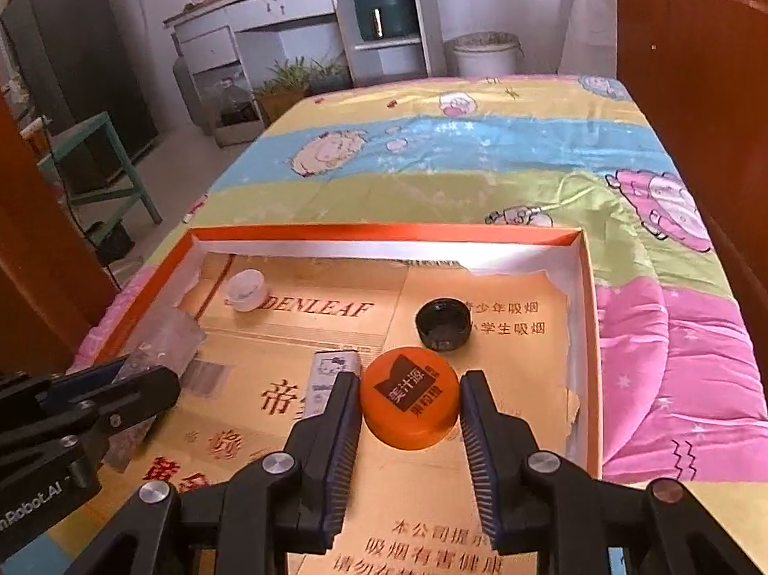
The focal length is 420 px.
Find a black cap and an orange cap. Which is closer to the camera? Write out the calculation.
Black cap: pixel (445, 324), depth ≈ 22.3 cm
Orange cap: pixel (411, 388), depth ≈ 11.3 cm
Compare the depths: 11.3 < 22.3
Answer: orange cap
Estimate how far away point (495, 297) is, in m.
0.244
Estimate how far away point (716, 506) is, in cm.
13.2
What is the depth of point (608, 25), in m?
1.060
